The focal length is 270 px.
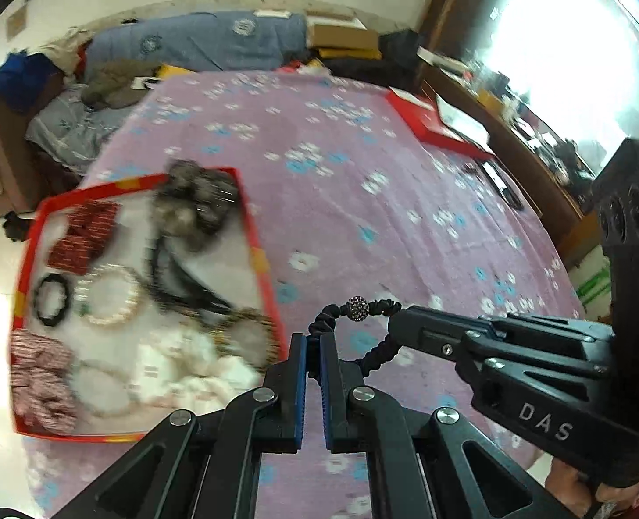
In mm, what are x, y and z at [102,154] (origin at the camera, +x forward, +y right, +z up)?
(302, -343, 174)

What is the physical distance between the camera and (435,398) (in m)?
0.220

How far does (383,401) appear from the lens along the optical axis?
0.072 metres

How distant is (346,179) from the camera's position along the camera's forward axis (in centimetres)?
37.3

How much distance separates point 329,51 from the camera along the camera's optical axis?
106.2 cm

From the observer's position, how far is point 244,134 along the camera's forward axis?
38.8 centimetres

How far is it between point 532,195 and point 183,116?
3.009 ft

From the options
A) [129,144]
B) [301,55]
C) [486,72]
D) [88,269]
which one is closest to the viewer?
[88,269]

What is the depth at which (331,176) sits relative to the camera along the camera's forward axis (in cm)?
36.9

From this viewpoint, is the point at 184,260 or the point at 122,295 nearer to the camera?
the point at 122,295

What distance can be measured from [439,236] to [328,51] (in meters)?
1.246

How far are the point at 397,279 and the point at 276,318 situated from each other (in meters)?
0.151

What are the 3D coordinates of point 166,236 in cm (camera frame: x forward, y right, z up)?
(24.2, -15.4, 2.5)

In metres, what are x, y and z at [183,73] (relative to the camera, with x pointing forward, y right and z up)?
(1.067, -0.728, 1.023)

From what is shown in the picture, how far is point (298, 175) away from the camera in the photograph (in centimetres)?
35.4

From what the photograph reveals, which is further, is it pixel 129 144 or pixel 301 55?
pixel 301 55

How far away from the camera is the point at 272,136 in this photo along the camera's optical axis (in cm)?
39.9

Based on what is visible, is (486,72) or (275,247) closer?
(275,247)

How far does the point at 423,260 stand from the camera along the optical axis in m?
0.318

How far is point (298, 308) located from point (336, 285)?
0.047 metres

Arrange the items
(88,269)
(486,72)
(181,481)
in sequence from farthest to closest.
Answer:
(486,72) > (88,269) > (181,481)

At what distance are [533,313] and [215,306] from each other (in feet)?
1.452

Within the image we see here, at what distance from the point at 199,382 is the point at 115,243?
0.180 m
